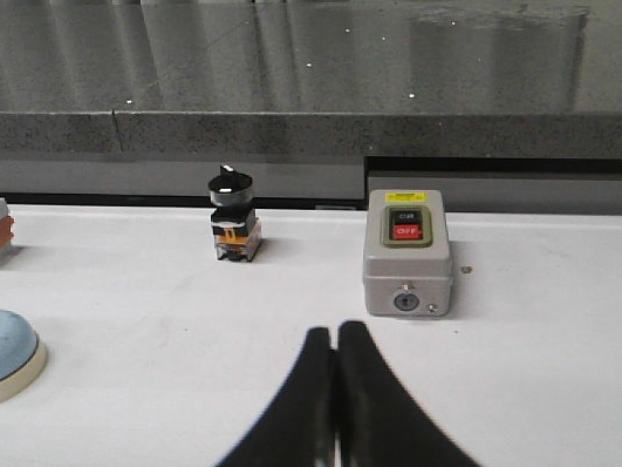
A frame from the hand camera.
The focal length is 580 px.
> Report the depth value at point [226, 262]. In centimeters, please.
47.4
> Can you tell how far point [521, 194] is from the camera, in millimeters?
508
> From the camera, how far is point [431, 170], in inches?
20.5
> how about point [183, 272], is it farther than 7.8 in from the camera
Yes.
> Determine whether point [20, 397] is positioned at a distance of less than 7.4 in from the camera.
No.
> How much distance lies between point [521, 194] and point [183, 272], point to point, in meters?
0.300
